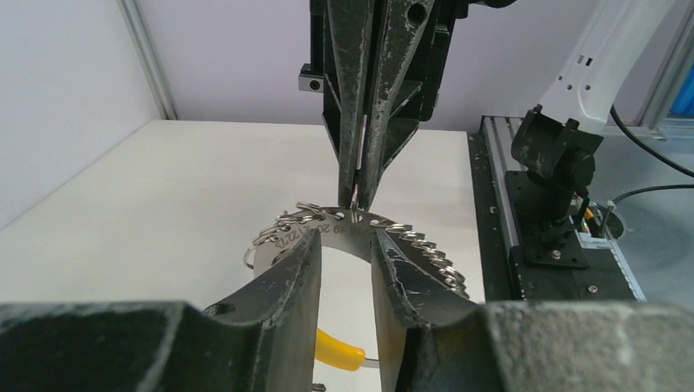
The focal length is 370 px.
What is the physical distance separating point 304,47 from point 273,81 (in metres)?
0.11

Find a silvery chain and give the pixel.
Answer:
[430, 254]

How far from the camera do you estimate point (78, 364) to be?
1.20 inches

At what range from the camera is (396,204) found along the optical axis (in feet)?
1.82

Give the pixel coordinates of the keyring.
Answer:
(307, 218)

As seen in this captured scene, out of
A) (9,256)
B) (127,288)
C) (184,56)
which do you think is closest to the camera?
(127,288)

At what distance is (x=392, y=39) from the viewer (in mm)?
149

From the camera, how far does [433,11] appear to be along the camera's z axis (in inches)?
6.59

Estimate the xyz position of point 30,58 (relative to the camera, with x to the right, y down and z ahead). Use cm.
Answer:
(-50.1, -21.9, 58.8)

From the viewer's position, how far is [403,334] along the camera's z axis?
61 mm

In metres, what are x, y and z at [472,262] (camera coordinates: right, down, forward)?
(0.156, 0.082, 0.458)

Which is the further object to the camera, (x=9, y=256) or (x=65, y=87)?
(x=65, y=87)

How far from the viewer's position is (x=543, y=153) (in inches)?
16.80

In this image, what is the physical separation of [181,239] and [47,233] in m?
0.22

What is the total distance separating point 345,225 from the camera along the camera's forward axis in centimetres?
16.0

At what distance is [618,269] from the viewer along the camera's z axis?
425 millimetres

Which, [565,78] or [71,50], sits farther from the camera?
[71,50]

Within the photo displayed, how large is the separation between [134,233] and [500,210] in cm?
53.4

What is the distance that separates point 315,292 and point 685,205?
63.0 cm
